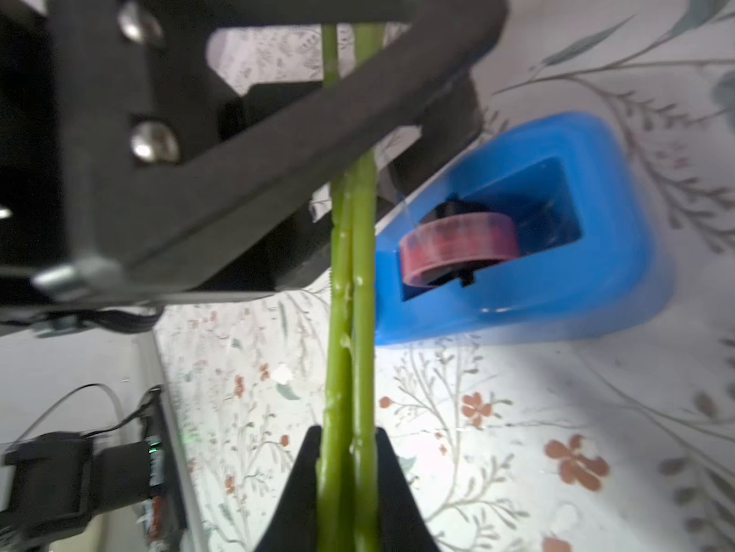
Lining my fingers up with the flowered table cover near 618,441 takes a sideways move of 88 millimeters right.
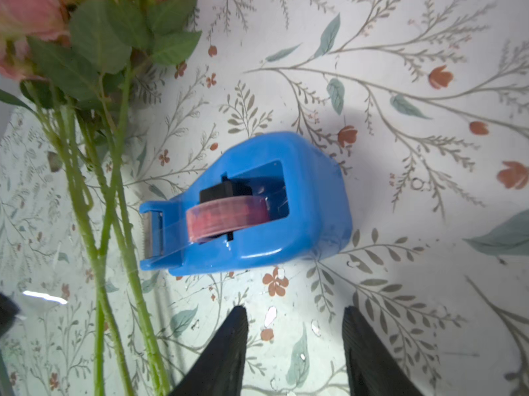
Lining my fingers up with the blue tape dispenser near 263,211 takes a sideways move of 16 millimeters left.
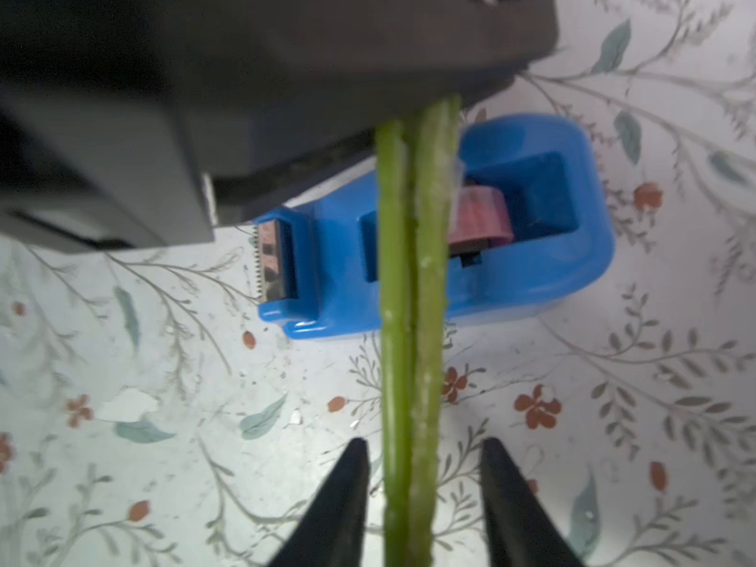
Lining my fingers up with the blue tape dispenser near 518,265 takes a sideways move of 26 millimeters right.
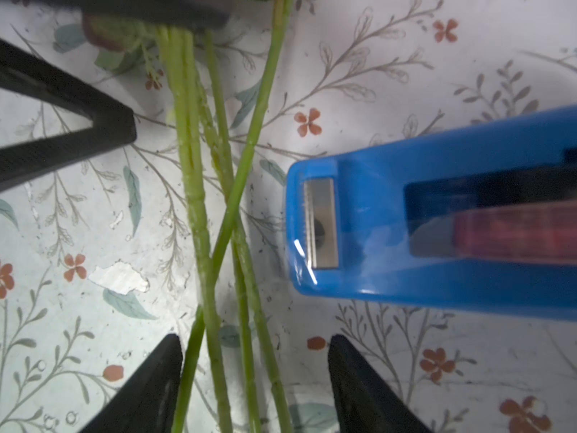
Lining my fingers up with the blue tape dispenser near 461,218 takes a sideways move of 60 millimeters right.
